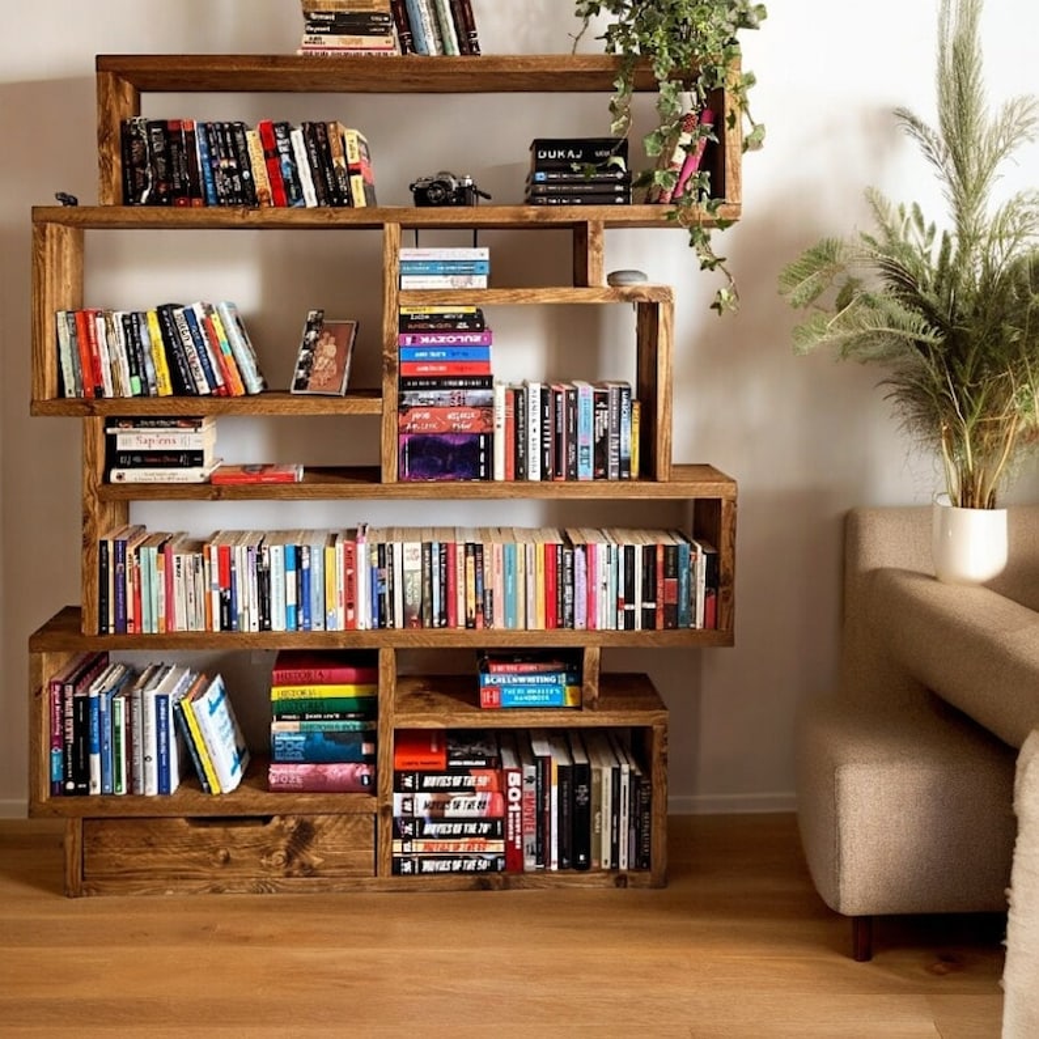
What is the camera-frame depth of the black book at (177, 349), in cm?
287.3
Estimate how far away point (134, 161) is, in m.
2.85
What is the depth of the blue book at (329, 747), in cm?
295.3
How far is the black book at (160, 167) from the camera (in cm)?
284.4
